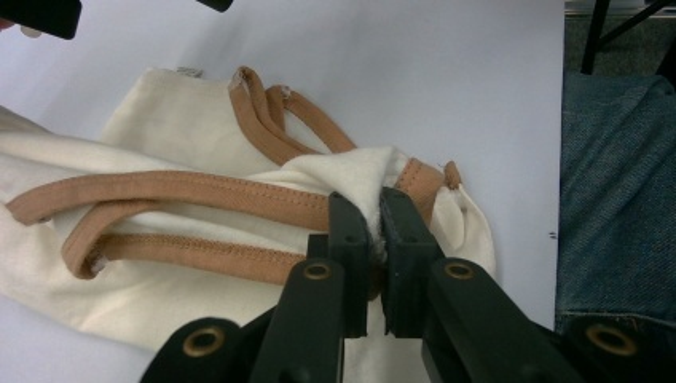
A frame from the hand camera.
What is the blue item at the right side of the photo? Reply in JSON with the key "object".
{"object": "denim jeans"}
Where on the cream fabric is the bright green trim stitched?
The trim on the cream fabric is brown, not bright green.
Estimate the distance that separates point x=571, y=198 and the spot at x=174, y=126.
248 millimeters
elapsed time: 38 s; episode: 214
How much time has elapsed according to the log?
The log says 38 seconds have elapsed.
How far from the camera would you say the spot at x=174, y=126 is?
207 millimeters
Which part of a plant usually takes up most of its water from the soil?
The roots
Estimate depth: point x=420, y=241.
78 millimeters
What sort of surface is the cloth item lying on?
A plain white tabletop
